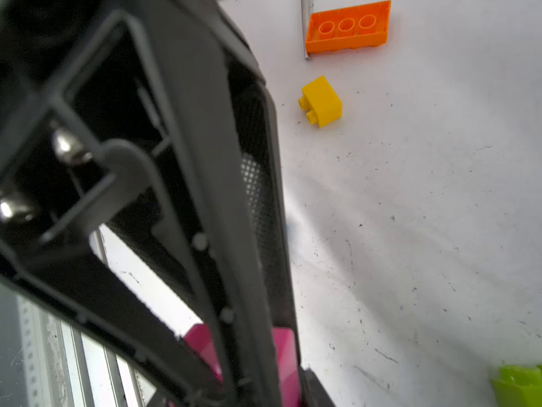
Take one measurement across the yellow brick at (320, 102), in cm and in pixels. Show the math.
Actual span ≈ 3.6 cm
Edge pixels: (309, 84), (332, 122)
Apparent span = √((332 − 309)² + (122 − 84)²) = 44 px
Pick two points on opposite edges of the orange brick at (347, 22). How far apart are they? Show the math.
Actual span ≈ 3.8 cm
Edge pixels: (346, 7), (351, 49)
Apparent span = √((351 − 346)² + (49 − 7)²) = 42 px
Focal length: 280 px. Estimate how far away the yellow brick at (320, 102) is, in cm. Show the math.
Distance = focal length × actual span ÷ apparent span = 280 × 3.6 ÷ 44 = 22.9 cm
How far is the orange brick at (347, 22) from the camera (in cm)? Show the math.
Distance = focal length × actual span ÷ apparent span = 280 × 3.8 ÷ 42 = 25.3 cm
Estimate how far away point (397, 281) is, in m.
0.18
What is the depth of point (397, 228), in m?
0.19
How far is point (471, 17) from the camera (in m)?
0.22
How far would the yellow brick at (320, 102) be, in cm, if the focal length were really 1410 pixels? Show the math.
Distance = focal length × actual span ÷ apparent span = 1410 × 3.6 ÷ 44 = 115.4 cm
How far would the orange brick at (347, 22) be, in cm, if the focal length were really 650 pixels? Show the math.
Distance = focal length × actual span ÷ apparent span = 650 × 3.8 ÷ 42 = 58.8 cm
